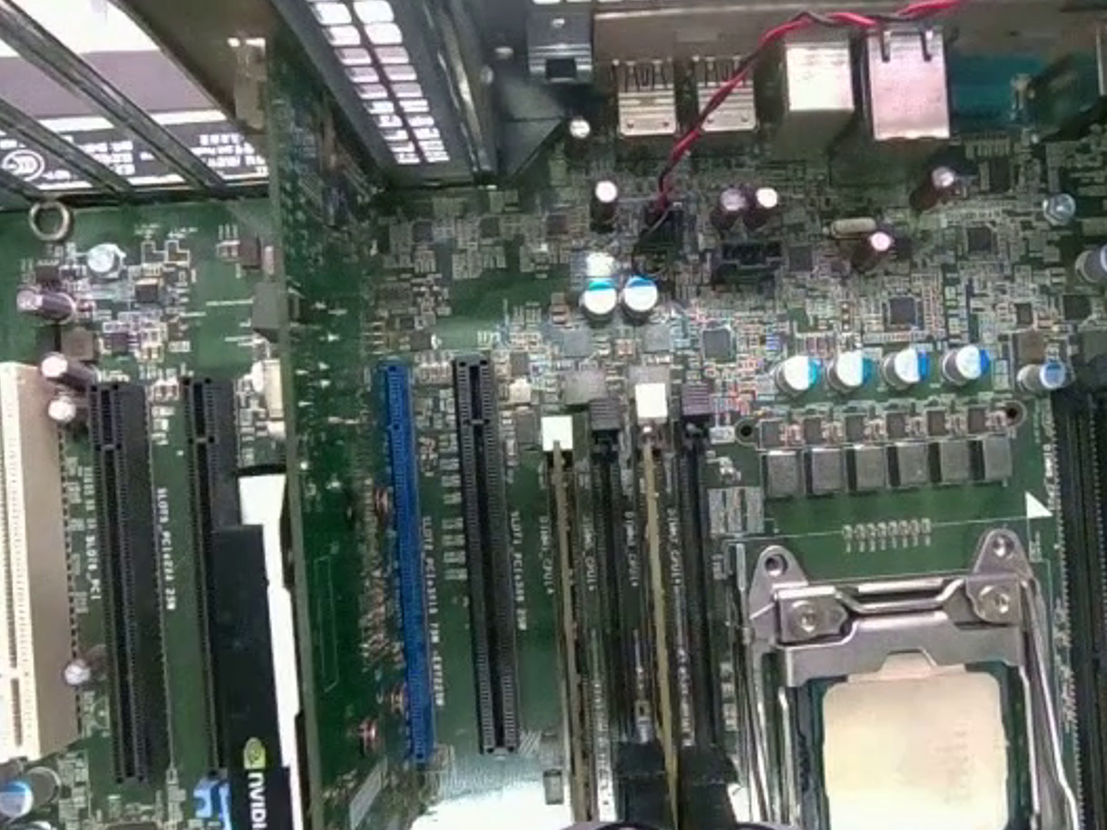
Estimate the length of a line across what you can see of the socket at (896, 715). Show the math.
Actual size: about 7.2 cm
Opposite edges: (757, 723), (1055, 706)
Apparent size = sqrt((1055 - 757)^2 + (723 - 706)^2) = 298 px
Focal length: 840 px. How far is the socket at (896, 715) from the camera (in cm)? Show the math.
Distance = focal length * actual size / apparent size = 840 * 7.2 / 298 = 20.3 cm
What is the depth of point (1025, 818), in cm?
19.6
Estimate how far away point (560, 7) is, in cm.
16.3
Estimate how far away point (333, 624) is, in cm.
13.6
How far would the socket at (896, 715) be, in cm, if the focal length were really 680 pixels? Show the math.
Distance = focal length * actual size / apparent size = 680 * 7.2 / 298 = 16.4 cm
